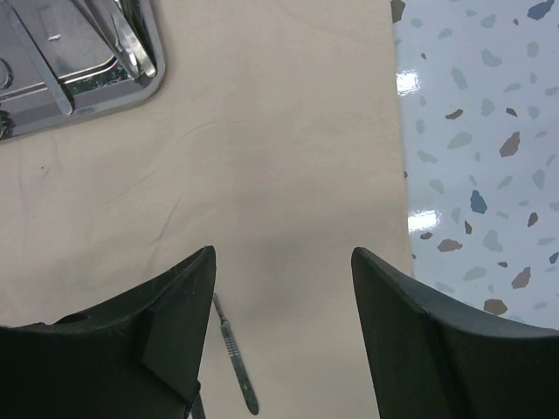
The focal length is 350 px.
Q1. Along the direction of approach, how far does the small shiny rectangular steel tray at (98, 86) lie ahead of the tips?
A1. 19.2 centimeters

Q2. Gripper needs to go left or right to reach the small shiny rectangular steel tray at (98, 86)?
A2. left

